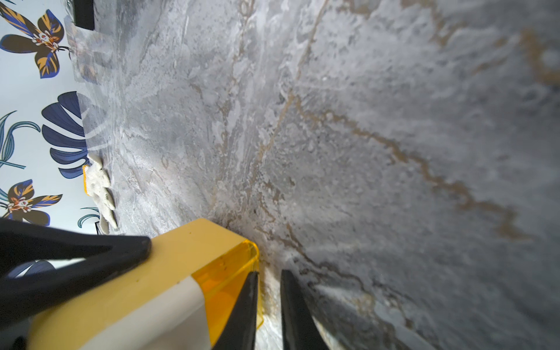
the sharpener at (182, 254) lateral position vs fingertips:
1.8 inches left
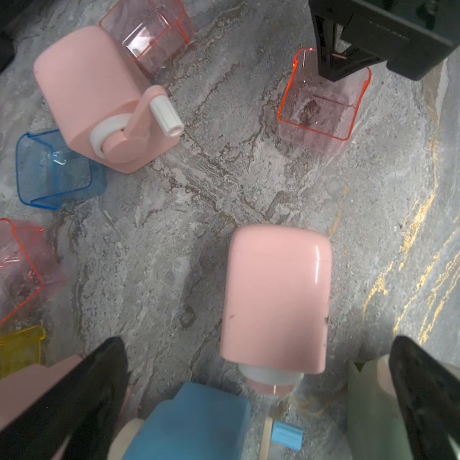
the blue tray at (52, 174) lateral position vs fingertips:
7.0 inches left
